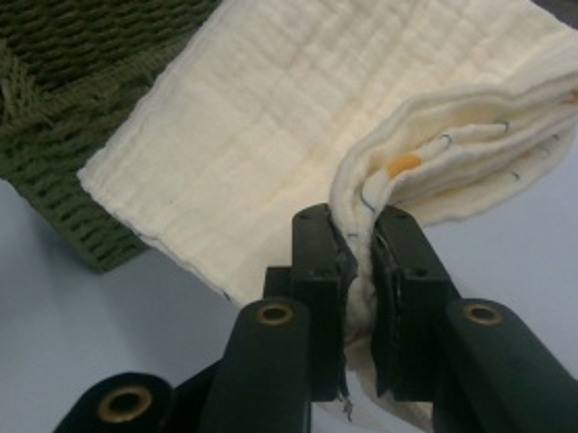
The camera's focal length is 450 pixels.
Q: How far is the basket at pixel [67, 61] from me, looking through this camera? Measure in centimeters. Just the number.
A: 44.6
Q: Determine whether the cloth at pixel [318, 100] or pixel [564, 309] is closer to the camera.
A: cloth at pixel [318, 100]
Q: Which sits closer to the camera, pixel [450, 129] or pixel [523, 36], in this frame?
A: pixel [450, 129]
Q: Is pixel [166, 349] or pixel [295, 67] the nearer one?
A: pixel [295, 67]
